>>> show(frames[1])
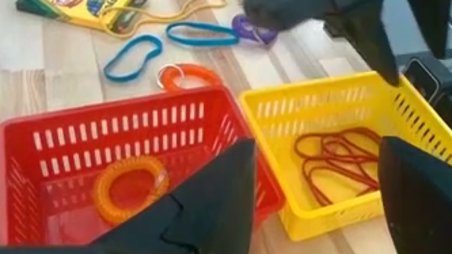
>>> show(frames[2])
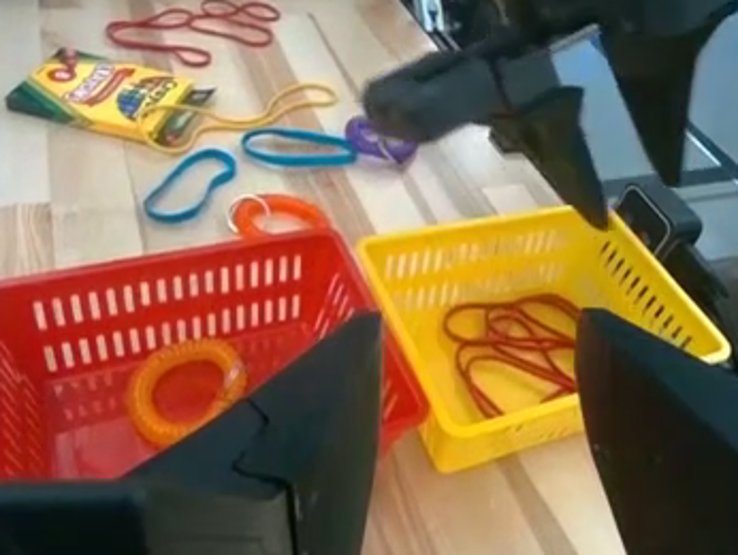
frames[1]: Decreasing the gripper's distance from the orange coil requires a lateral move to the left.
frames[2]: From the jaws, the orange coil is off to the left as seen in the photo.
